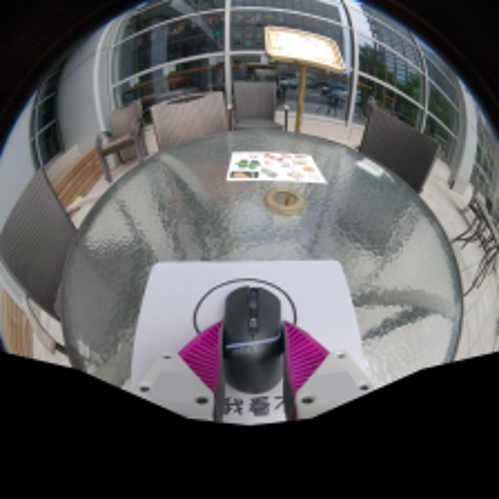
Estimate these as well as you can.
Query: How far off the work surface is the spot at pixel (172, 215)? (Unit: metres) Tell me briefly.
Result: It's 0.000 m up.
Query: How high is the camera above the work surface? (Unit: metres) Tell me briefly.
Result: It's 0.216 m up.
